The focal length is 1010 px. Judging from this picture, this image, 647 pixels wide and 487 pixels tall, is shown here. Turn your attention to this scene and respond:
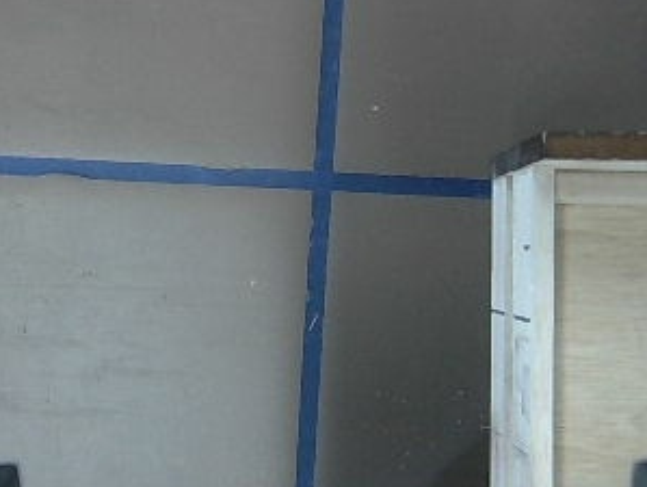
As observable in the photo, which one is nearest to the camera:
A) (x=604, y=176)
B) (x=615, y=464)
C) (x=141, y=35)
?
(x=604, y=176)

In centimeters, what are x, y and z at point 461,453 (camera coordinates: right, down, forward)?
(7.2, 10.9, 53.5)

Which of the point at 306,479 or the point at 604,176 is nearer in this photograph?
the point at 604,176

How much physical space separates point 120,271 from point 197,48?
4.72 inches

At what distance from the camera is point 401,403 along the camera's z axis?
1.740 ft

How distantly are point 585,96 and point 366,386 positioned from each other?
0.604 ft

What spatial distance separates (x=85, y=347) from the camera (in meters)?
0.517

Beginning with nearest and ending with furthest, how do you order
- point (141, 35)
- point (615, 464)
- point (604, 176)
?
point (604, 176)
point (615, 464)
point (141, 35)

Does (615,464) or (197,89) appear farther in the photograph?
(197,89)

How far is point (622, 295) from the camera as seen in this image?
40.9 centimetres

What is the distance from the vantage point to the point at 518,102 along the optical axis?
0.516m

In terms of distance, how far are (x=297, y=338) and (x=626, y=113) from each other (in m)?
0.201

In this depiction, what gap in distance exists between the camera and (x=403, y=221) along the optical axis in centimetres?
51.9

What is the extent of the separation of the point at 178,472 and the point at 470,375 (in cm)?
16.0

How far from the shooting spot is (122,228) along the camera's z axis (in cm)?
51.1

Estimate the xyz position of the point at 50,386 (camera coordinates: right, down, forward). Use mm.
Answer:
(-141, 74, 518)

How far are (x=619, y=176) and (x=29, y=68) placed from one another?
29.0cm

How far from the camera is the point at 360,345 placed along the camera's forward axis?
52.5cm

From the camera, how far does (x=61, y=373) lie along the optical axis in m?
0.518

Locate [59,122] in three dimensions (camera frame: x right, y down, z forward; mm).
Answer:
(-133, -61, 503)

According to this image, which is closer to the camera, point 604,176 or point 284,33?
point 604,176

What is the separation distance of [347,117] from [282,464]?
18.3cm

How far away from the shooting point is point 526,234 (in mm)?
373
